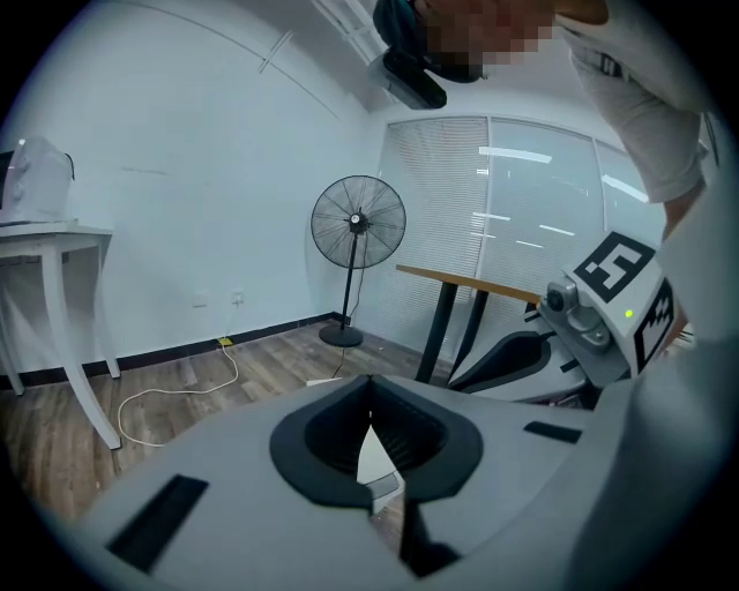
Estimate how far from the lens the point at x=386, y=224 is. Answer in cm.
140.4

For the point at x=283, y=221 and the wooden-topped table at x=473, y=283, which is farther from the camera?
point at x=283, y=221

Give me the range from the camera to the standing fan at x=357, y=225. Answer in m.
1.431

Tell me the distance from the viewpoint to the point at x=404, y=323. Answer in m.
1.727

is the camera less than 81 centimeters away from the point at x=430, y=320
no

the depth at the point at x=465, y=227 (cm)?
139.4

